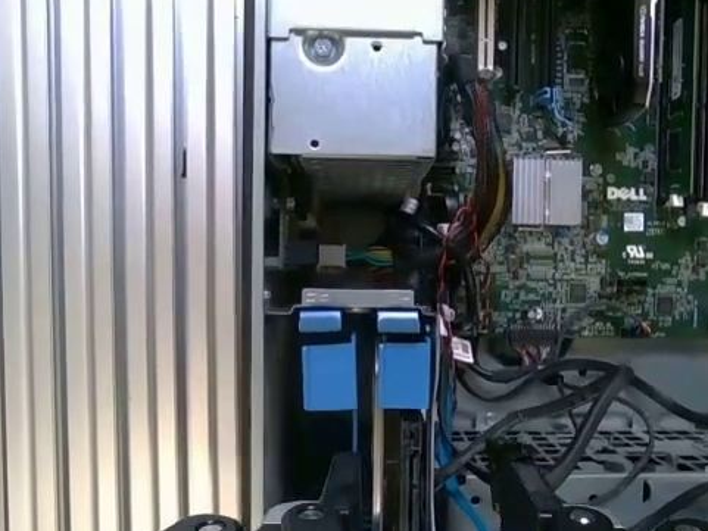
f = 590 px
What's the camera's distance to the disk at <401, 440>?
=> 23.3 centimetres or so.
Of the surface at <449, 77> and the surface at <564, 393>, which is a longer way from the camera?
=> Looks like the surface at <564, 393>.
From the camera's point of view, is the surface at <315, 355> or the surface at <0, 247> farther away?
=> That's the surface at <0, 247>.
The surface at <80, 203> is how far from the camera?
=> About 38.5 centimetres from the camera.
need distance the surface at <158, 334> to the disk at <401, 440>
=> Close to 21.2 centimetres.
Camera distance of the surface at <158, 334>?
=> Around 38.4 centimetres.
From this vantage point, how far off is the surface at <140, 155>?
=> About 38.7 centimetres from the camera.
